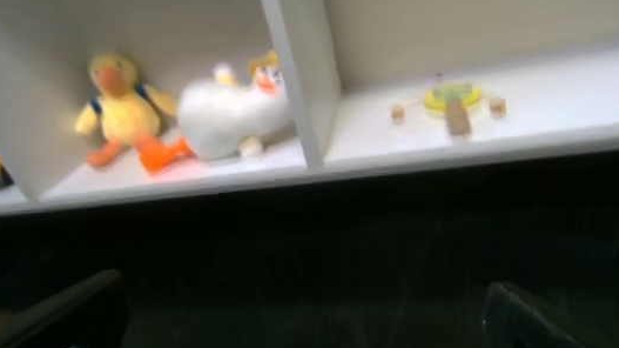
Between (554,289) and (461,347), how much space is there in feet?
0.262

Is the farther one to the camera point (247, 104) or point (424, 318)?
point (247, 104)

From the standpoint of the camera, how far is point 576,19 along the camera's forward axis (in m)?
0.397

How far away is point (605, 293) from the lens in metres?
0.251

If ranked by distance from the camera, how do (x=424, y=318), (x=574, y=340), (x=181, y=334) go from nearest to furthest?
(x=574, y=340)
(x=424, y=318)
(x=181, y=334)

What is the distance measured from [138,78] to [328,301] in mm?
373

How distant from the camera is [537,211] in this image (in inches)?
12.95

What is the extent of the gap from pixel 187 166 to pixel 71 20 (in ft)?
0.892

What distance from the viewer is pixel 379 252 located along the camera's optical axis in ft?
1.103

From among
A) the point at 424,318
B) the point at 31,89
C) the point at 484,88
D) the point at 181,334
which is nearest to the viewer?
the point at 424,318

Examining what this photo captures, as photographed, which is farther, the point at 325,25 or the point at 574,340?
the point at 325,25

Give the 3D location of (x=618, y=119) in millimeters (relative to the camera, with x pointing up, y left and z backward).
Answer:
(37, -209, -257)

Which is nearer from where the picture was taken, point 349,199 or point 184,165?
point 184,165

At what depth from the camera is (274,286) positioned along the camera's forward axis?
0.334 metres

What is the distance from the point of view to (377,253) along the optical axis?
33.6 cm

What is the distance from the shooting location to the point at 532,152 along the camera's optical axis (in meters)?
0.273

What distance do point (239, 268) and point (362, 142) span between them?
0.542 ft

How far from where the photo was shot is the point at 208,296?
34.4cm

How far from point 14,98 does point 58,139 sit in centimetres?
5.9

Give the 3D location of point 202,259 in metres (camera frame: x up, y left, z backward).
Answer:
(-0.086, 0.108, -0.392)

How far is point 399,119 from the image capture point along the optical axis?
0.349 m

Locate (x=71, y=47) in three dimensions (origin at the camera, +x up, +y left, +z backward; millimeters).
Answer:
(155, 292, -464)

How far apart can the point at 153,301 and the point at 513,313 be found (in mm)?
342
